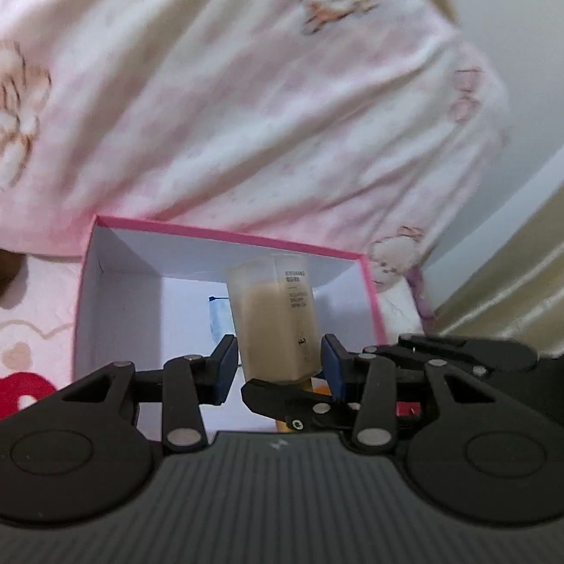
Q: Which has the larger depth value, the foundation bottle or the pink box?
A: pink box
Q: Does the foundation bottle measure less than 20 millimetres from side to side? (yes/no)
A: no
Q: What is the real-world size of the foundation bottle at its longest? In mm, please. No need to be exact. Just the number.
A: 60
